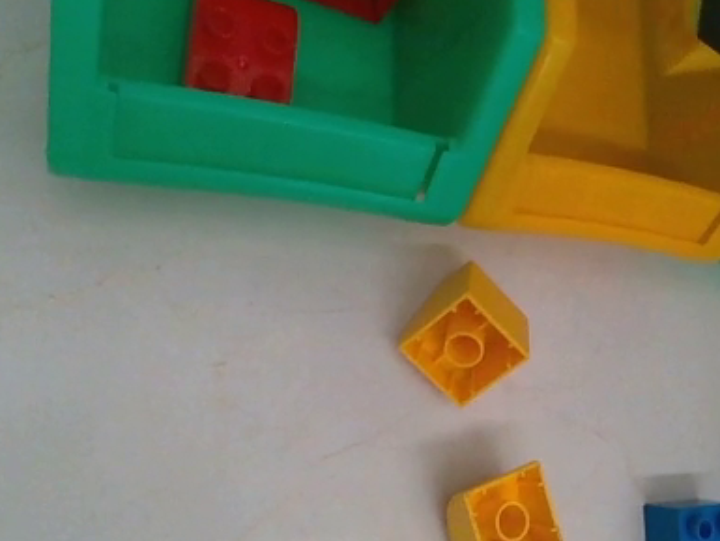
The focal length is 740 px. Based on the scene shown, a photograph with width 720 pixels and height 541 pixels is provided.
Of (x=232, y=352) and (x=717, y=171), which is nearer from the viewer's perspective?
(x=232, y=352)

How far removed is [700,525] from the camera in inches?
10.34

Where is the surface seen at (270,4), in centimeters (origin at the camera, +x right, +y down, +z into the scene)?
(-2.8, -8.3, 24.0)

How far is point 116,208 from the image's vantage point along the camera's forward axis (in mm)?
228

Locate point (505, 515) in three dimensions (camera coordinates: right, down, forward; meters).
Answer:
(0.050, 0.083, 0.242)

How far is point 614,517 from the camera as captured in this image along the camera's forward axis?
27.6 cm

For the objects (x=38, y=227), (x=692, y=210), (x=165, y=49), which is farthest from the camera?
(x=692, y=210)

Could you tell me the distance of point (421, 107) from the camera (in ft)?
0.81

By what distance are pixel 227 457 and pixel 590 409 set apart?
143 mm

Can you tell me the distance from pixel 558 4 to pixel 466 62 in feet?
0.10

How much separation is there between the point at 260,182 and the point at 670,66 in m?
0.20

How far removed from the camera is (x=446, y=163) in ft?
0.73

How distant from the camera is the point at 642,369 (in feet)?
0.97

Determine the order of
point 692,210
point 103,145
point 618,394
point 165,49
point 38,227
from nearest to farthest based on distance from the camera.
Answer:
point 103,145, point 38,227, point 165,49, point 692,210, point 618,394

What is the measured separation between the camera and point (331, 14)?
26.8 centimetres

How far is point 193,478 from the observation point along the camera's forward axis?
0.22m

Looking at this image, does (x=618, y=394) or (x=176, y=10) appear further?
(x=618, y=394)

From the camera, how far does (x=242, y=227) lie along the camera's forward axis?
242 millimetres

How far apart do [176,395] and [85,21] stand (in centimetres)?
10.6

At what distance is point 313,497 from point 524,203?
11.7 cm

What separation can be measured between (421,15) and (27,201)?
0.452ft

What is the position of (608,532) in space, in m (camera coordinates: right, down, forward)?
(0.097, 0.102, 0.274)

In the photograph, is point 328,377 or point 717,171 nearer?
point 328,377
